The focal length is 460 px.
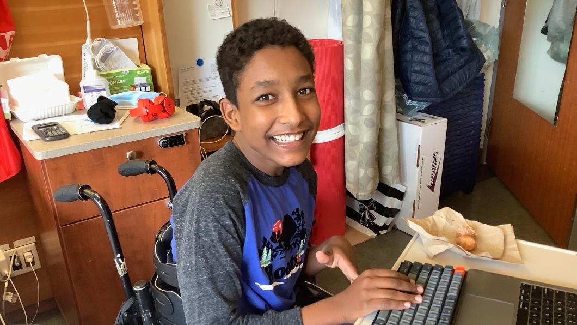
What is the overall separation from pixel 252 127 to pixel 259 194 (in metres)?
0.13

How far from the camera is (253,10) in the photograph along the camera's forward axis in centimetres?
226

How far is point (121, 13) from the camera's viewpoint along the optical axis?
178cm

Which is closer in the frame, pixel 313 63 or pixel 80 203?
pixel 313 63

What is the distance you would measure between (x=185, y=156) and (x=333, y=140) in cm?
77

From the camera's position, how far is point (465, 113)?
252cm

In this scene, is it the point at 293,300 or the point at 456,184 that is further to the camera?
the point at 456,184

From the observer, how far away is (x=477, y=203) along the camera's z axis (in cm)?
267

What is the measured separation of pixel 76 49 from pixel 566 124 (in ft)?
7.01

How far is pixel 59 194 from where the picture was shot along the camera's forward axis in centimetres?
104

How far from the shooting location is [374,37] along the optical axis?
6.31 feet

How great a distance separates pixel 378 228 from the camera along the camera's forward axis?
2.36m

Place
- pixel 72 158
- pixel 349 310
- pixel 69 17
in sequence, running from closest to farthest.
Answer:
1. pixel 349 310
2. pixel 72 158
3. pixel 69 17

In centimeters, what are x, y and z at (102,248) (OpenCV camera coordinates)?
(-62, 29, 153)

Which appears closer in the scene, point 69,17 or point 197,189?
point 197,189

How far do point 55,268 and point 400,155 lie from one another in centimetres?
157

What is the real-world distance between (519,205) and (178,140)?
2017 mm

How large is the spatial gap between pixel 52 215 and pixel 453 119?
1.97 m

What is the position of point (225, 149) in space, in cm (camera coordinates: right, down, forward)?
(-13, -3, 95)

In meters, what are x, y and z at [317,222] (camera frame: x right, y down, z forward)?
(0.14, 0.29, 2.22)

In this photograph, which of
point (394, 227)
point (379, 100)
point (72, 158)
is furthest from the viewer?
point (394, 227)

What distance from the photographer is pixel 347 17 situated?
1.98m

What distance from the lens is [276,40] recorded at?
0.87 m
